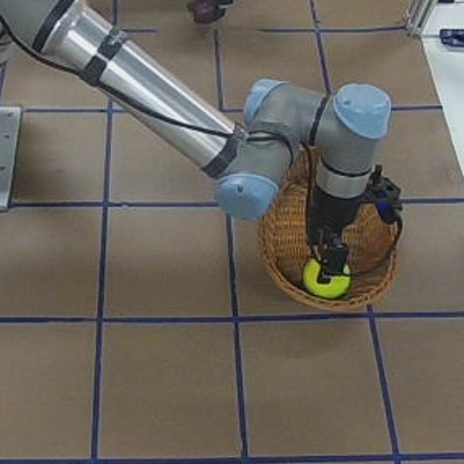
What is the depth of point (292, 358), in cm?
102.8
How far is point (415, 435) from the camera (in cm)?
96.0
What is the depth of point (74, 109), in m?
1.304
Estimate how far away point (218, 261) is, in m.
1.120
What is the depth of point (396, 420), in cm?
97.5
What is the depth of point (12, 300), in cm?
108.6
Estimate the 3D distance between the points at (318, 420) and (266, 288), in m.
0.242
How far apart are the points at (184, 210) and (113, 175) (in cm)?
16.7
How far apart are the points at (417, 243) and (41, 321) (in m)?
0.714
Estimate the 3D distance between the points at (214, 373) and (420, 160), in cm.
62.5
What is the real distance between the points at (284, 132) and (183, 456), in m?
0.525
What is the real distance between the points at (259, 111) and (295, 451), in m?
0.534
